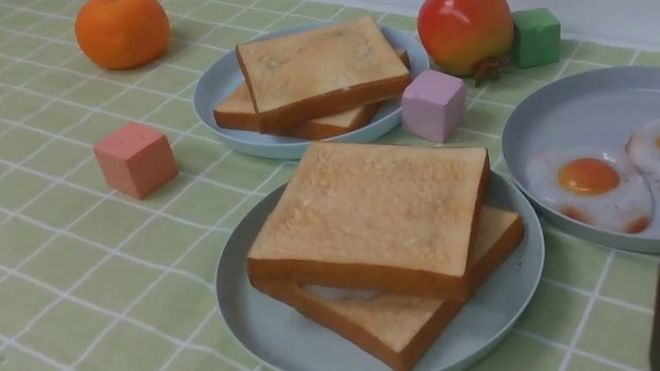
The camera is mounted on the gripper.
Input: Let me know the depth of the toast located at (369, 225). Give it in millimetres. Reply in plain English.
Output: In camera coordinates, the toast located at (369, 225) has a depth of 430 millimeters.
Input: How broad is the toast located at (369, 225) in millimetres? Reply in plain English.
Output: The real-world width of the toast located at (369, 225) is close to 116 millimeters.
